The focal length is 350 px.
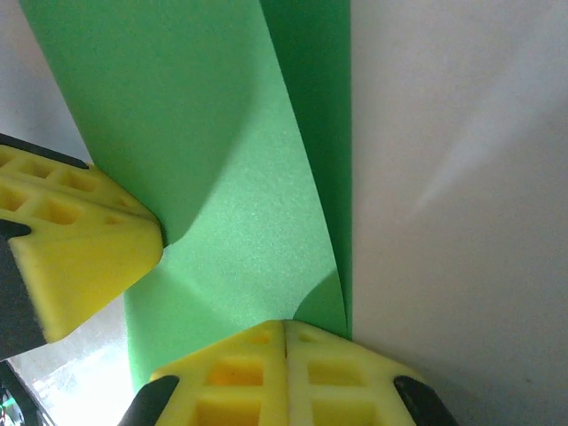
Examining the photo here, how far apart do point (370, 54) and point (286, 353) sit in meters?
0.060

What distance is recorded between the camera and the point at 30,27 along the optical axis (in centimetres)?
13.1

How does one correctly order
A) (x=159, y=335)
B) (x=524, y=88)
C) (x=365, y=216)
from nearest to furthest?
(x=524, y=88)
(x=365, y=216)
(x=159, y=335)

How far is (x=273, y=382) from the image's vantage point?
0.204ft

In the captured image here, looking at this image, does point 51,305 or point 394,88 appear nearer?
point 394,88

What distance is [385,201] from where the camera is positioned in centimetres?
6.6

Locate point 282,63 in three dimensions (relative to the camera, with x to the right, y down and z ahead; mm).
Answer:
(0, -30, 69)

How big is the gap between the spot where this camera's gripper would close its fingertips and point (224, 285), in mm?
23

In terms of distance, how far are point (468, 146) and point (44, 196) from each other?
10.4cm

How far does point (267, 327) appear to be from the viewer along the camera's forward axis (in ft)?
0.277

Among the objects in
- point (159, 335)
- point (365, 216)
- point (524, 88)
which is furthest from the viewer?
point (159, 335)

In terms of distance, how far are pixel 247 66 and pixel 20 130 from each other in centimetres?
15.2

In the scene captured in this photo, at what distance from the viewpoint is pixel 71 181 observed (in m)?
0.113

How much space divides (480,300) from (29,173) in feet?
0.411

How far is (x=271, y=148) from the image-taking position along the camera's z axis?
0.251 ft

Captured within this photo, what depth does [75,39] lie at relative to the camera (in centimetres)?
10.9

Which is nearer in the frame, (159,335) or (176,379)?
(176,379)

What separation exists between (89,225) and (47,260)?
0.014 meters

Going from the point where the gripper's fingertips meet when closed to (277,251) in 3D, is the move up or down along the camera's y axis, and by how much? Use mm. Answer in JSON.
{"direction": "up", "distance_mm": 24}

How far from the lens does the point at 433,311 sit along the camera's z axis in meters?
0.066

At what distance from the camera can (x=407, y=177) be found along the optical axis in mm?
63

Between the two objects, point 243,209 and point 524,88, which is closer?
point 524,88

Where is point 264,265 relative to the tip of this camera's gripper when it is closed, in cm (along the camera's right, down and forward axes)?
(-0.6, -2.0, -0.6)

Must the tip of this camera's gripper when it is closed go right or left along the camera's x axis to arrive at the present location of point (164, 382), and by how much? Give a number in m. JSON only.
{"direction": "left", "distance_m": 0.022}

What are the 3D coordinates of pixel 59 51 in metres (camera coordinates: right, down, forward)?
(-0.076, -0.055, 0.118)

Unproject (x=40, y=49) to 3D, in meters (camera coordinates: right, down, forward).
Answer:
(-0.093, -0.063, 0.132)
